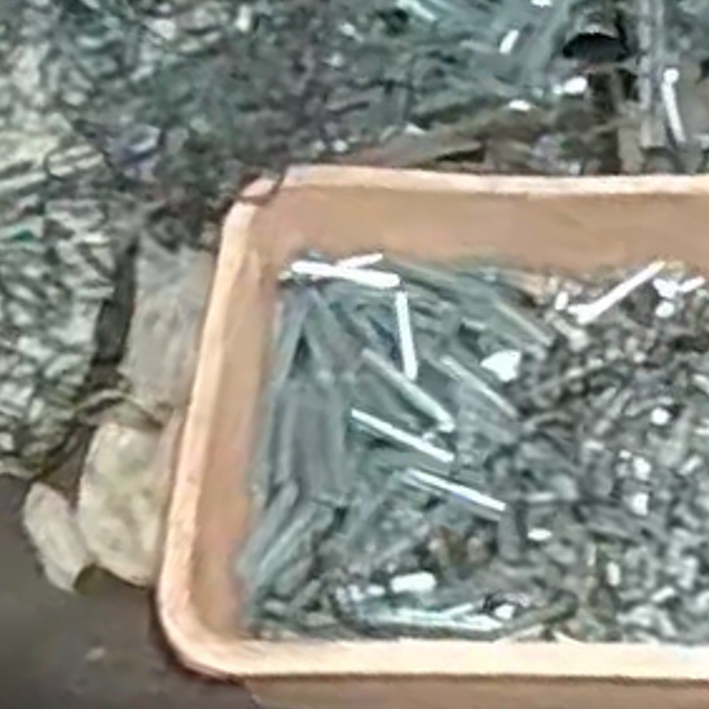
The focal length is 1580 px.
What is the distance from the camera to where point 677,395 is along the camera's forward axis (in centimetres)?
40.0

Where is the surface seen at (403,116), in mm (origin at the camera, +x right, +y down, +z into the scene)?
(14, -66, 436)

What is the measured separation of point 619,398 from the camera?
1.317 ft

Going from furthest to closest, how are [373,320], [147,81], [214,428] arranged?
1. [147,81]
2. [373,320]
3. [214,428]

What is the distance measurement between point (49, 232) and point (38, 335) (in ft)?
0.10

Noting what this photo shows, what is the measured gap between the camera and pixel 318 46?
453mm

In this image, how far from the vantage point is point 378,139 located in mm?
431

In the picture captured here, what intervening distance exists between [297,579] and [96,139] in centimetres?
15.1

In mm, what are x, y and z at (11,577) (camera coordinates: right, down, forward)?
(-84, 54, 400)

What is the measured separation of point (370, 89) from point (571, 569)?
150 millimetres

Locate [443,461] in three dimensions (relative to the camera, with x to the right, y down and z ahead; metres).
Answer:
(0.022, 0.026, 0.395)

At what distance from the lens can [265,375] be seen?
0.40 metres

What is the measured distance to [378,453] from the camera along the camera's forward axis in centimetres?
39.6

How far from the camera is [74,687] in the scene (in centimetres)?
39.0

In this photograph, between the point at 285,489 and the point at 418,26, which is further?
the point at 418,26

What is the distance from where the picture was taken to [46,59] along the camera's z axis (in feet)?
1.62

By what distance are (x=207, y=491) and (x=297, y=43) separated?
14.8cm

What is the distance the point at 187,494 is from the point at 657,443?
117 millimetres

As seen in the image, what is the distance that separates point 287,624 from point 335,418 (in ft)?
0.18

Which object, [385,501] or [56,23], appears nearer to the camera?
[385,501]

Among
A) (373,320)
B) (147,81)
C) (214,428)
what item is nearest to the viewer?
(214,428)

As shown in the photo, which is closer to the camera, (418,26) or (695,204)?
(695,204)

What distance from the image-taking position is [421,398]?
0.41m
